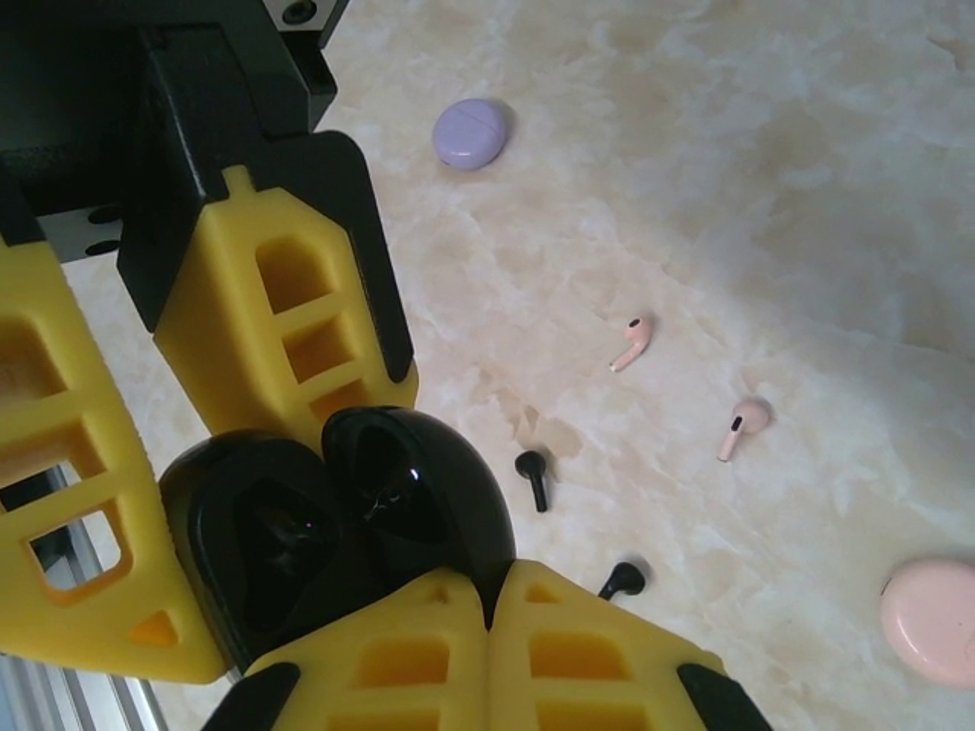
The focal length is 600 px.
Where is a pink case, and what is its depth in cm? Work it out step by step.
Location: (930, 617)
Edges: (927, 558), (927, 676)
Size in pixels = 676 - 558 = 118 px
Physical size: about 4.7 cm
Distance from the camera = focal length * physical size / size in pixels = 600 * 4.7 / 118 = 23.9 cm
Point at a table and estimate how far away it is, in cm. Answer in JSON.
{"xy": [762, 183], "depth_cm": 33.8}
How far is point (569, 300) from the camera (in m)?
0.352
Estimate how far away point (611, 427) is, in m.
0.322
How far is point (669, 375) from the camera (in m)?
0.321
